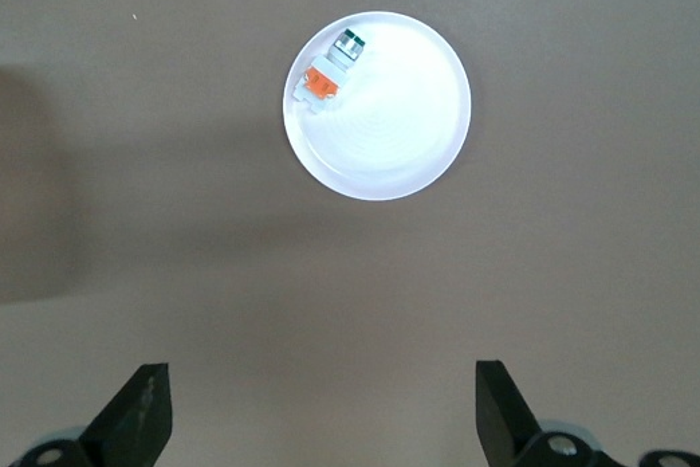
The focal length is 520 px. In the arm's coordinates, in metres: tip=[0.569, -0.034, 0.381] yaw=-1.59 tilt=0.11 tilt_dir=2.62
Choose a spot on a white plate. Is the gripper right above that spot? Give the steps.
White plate: at (390, 133)
Going straight down, the gripper lands at: (361, 164)
Gap right in the image: about 0.030 m
Gap up in the image: about 0.031 m
Image right, in the arm's axes = (cos(yaw), sin(yaw)) = (cos(-1.59), sin(-1.59)) = (-0.019, -1.000)
Image up, in the arm's axes = (-sin(yaw), cos(yaw)) = (1.000, -0.019)
Move = gap right * image right + gap up * image up = 0.030 * (-0.019, -1.000) + 0.031 * (1.000, -0.019) = (0.030, -0.031) m
Target = tip + move = (0.569, -0.034) + (0.030, -0.031) = (0.599, -0.065) m
Length of the move = sqrt(0.030^2 + (-0.031)^2) = 0.043 m
Lined up (within 0.02 m)? 0.043 >= 0.02, so no
